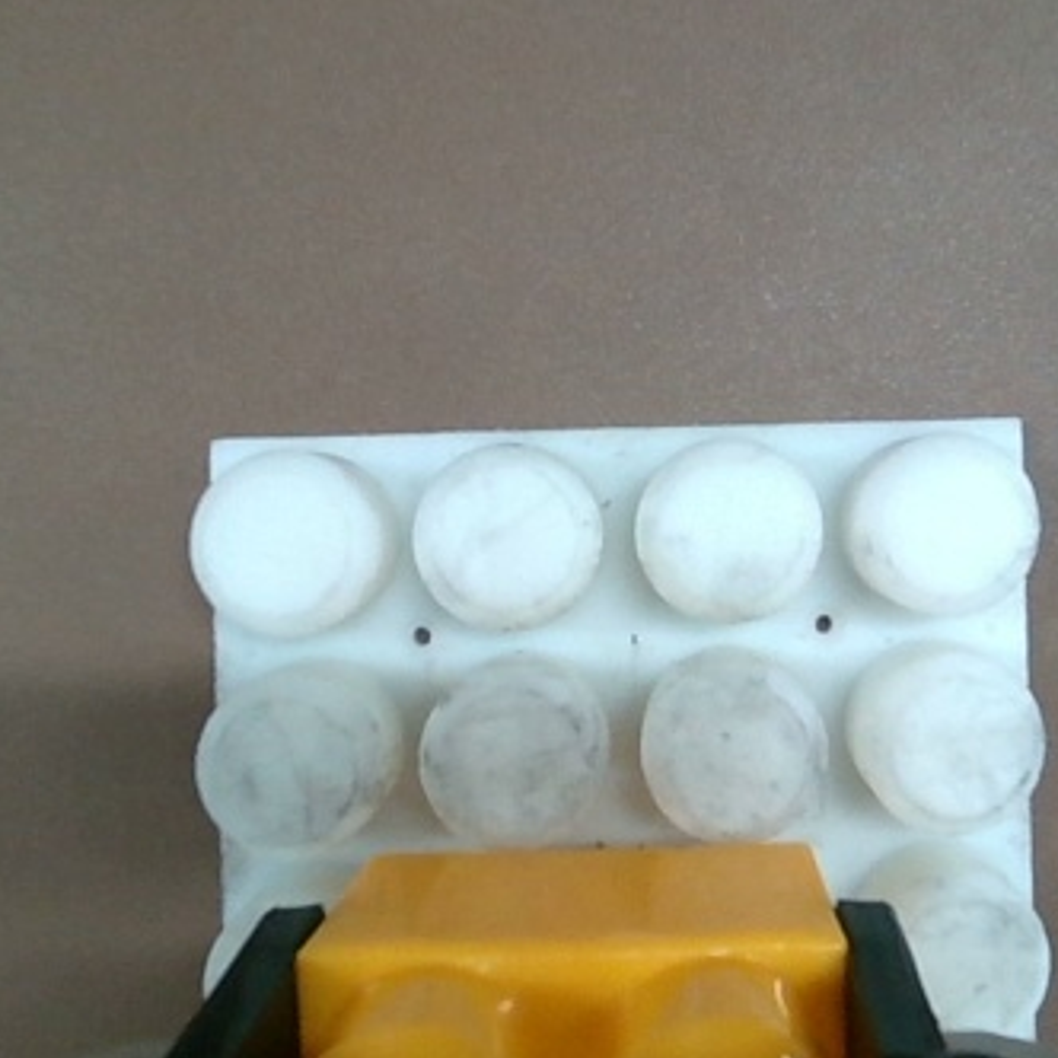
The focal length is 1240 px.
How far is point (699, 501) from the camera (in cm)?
17.9
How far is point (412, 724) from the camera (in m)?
0.190
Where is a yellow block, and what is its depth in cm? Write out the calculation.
Pixel: (540, 1027)
Endpoints: (304, 1043), (839, 1043)
Size in the image = 839 - 304 = 535 px
Real size ≈ 5.8 cm
Depth = focal length · real size / size in the image = 1240 · 5.8 / 535 = 13.4 cm
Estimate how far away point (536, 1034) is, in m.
0.131
